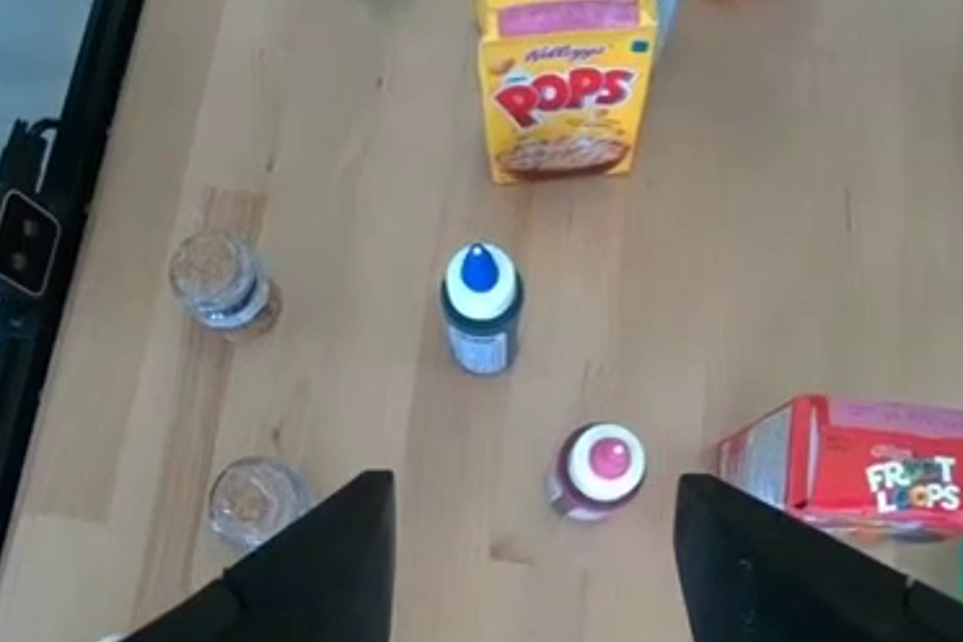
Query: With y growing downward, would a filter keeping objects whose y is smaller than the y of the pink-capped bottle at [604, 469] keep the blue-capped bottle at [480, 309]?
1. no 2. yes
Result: 2.
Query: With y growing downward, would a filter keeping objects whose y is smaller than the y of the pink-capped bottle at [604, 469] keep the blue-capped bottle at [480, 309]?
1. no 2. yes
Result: 2.
